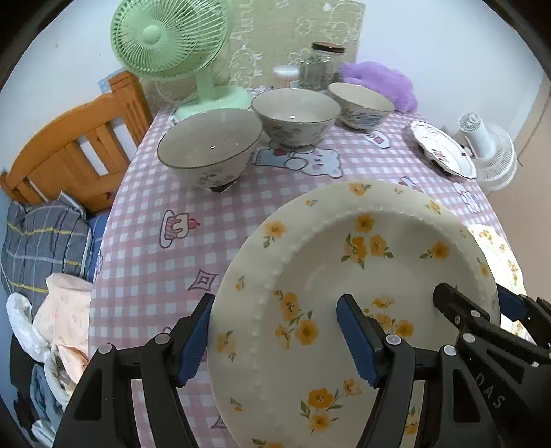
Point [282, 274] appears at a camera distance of 11 centimeters.
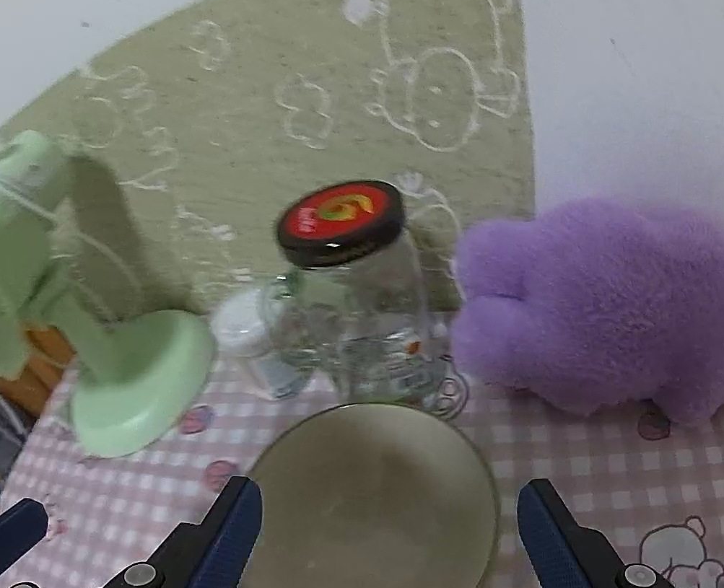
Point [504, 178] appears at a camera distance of 28 centimeters.
